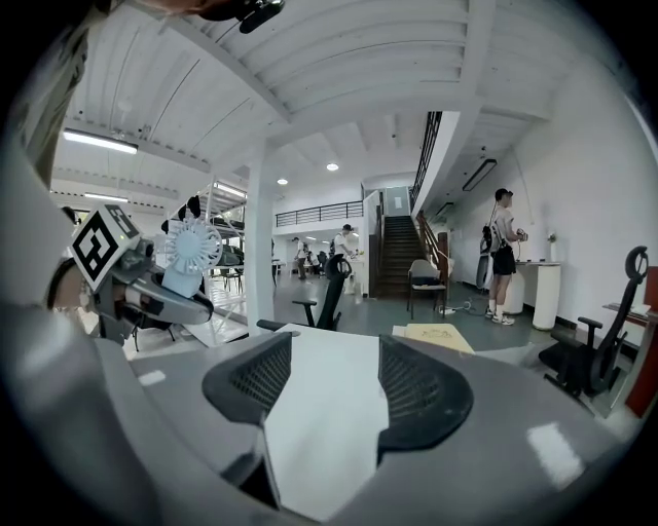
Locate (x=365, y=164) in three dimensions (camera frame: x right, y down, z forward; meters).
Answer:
(1.324, -3.860, 5.791)

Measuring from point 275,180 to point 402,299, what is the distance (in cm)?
303.0

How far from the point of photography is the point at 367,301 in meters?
2.918

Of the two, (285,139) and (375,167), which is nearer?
(285,139)

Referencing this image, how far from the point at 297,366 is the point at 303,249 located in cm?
492.7

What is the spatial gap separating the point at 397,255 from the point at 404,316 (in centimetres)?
237.0

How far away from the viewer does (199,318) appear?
0.501 ft

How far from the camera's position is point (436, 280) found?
1983 millimetres

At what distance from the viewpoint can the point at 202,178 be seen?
230.0 cm

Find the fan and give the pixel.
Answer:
[187,251]

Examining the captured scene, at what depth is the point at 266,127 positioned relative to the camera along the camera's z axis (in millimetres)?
1600

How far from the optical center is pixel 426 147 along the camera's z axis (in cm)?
284.2

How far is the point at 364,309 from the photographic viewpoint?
2481 mm

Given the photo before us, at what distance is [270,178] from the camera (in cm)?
173.7

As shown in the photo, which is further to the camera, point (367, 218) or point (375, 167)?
point (375, 167)

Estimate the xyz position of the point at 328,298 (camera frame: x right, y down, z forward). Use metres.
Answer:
(-0.033, 0.262, 0.970)

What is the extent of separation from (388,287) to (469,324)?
6.330ft

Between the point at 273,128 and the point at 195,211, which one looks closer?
the point at 195,211
